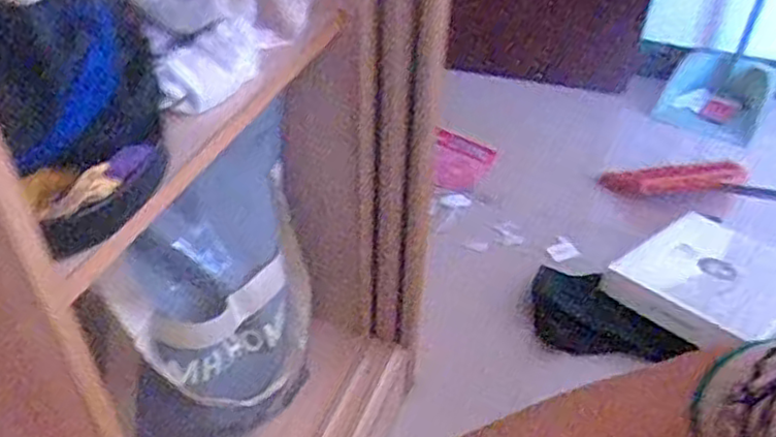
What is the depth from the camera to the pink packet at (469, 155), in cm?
166.1
